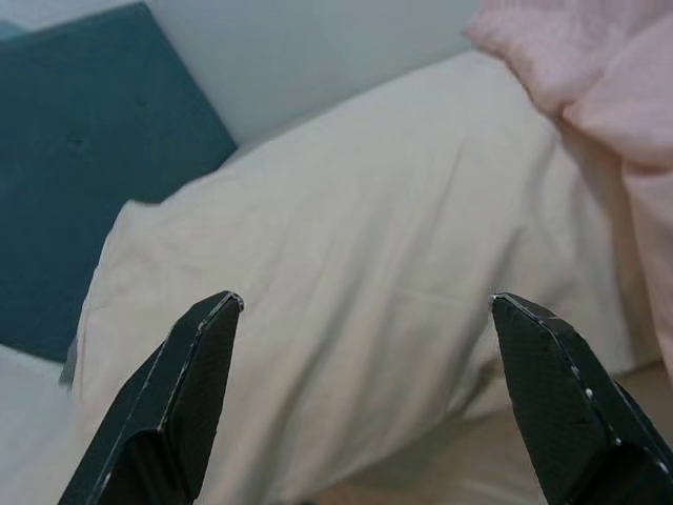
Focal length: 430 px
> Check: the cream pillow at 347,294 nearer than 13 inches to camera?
Yes.
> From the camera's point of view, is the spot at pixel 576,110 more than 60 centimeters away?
No.
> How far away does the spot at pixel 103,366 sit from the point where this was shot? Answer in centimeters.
31 centimeters.
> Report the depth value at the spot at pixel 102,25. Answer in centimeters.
83 centimeters.
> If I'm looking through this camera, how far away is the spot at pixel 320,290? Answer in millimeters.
266 millimeters.
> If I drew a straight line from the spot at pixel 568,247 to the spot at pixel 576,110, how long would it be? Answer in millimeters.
92 millimeters.
